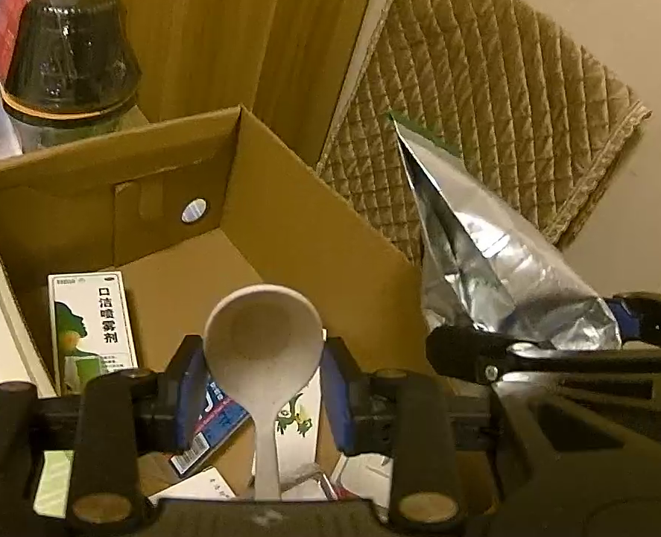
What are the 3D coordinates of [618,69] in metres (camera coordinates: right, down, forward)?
(0.380, -0.244, 0.618)

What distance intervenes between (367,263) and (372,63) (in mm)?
561

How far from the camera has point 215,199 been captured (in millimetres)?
463

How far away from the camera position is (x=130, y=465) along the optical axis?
0.235ft

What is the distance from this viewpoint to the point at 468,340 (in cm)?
19.6

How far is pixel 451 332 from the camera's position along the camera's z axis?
0.667 ft

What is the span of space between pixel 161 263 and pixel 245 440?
0.562ft

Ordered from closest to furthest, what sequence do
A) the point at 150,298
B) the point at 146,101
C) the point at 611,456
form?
the point at 611,456, the point at 150,298, the point at 146,101

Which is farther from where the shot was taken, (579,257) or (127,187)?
(579,257)

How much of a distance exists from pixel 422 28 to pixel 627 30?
0.30m

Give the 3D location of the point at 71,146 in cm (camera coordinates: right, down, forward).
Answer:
(-16.7, -7.8, 32.8)

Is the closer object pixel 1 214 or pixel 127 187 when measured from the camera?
pixel 1 214

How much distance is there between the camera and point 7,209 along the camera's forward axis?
12.64 inches

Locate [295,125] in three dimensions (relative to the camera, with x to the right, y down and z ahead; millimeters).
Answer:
(-62, -259, 987)

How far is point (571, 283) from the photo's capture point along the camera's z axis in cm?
19.0

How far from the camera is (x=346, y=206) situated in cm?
36.0

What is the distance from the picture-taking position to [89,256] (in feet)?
1.32

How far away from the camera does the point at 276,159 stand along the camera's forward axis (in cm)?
39.9

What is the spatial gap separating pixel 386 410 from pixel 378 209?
796 millimetres

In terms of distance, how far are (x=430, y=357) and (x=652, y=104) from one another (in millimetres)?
585

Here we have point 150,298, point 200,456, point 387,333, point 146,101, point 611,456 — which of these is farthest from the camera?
point 146,101

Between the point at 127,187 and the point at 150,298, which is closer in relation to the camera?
the point at 127,187

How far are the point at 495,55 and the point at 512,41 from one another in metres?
0.03
